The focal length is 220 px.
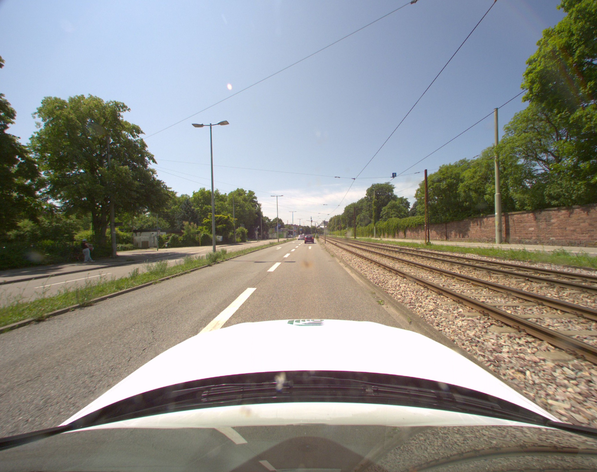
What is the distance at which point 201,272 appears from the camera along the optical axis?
9.25 m

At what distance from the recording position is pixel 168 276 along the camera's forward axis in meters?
8.04

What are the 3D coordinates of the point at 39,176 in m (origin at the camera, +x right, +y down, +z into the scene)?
(-19.63, -4.27, 16.63)

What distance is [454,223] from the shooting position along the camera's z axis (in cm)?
2343

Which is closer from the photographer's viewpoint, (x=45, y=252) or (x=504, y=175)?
(x=45, y=252)

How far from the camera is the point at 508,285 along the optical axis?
517 centimetres

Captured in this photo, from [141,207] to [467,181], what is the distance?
3284 centimetres

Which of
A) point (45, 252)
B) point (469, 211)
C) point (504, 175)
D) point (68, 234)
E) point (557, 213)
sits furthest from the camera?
point (68, 234)

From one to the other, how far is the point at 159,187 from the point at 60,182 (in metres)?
7.05

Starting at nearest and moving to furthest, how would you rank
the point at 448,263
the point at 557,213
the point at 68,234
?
the point at 448,263 → the point at 557,213 → the point at 68,234

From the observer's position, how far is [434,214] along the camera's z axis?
26650 millimetres

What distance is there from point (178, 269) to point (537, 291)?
11255 millimetres

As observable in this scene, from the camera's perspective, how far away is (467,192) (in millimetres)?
20245

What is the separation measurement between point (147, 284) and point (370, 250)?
47.5ft

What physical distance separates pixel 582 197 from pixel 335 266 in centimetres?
1451

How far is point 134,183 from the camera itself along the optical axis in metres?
18.4

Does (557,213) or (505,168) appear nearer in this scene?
(557,213)

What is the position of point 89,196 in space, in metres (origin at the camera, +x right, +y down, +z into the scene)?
(-17.21, -3.06, 18.08)

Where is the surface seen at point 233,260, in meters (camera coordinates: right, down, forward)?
(-4.29, 1.57, 13.87)

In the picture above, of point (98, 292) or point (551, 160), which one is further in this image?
point (551, 160)

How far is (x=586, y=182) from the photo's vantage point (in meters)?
12.0

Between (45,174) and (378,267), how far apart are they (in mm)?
27702

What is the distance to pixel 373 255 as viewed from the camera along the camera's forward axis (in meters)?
14.4
